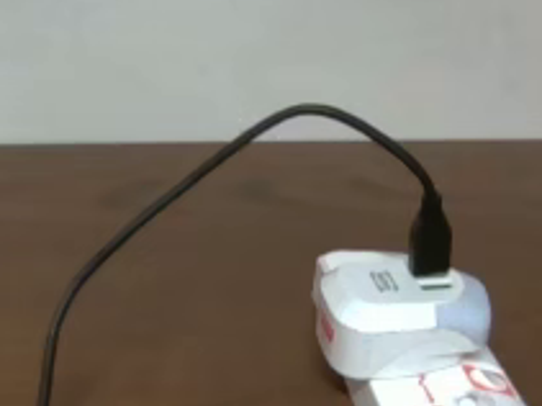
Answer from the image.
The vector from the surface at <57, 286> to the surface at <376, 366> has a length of 18.6 cm.
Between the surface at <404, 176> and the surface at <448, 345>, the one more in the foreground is the surface at <448, 345>.
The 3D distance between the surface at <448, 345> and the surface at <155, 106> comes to 33.4 cm.
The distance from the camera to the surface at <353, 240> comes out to 50.7 cm.
